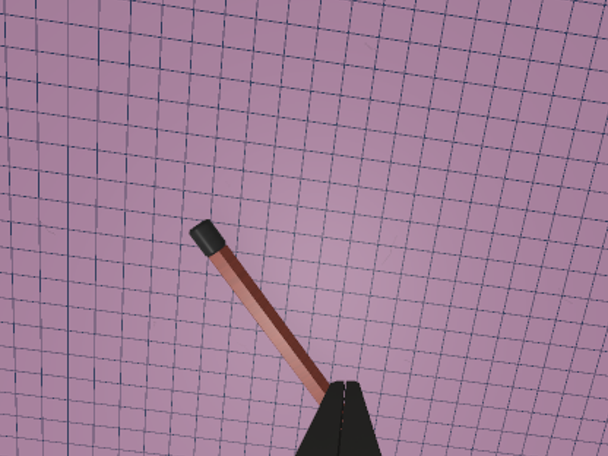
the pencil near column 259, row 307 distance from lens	19 centimetres.
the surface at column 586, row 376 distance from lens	19 centimetres.
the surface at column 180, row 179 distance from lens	19 centimetres.
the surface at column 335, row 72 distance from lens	17 centimetres.
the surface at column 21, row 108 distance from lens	19 centimetres.
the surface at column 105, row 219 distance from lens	20 centimetres.
